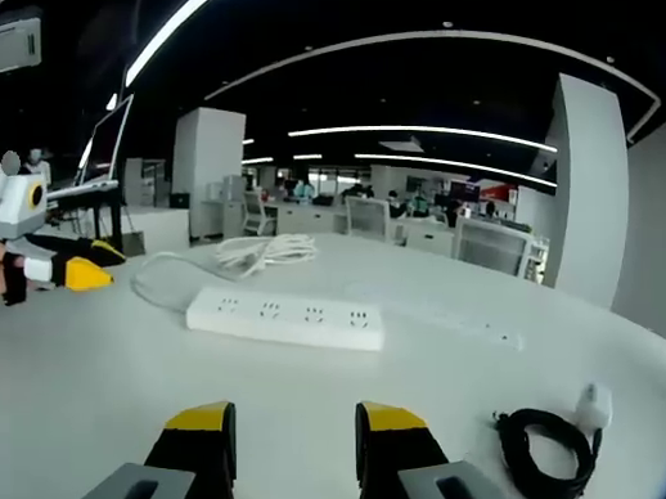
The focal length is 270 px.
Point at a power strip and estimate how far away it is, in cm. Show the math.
Location: (286, 319)
Edges: (188, 308), (384, 330)
Span in the image = √((384 - 188)² + (330 - 308)²) = 197 px
True span ≈ 20.2 cm
Depth = focal length × true span / span in the image = 270 × 20.2 / 197 = 27.7 cm
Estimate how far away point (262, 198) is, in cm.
322.2
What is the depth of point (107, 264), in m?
0.26
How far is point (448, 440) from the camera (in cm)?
14.2
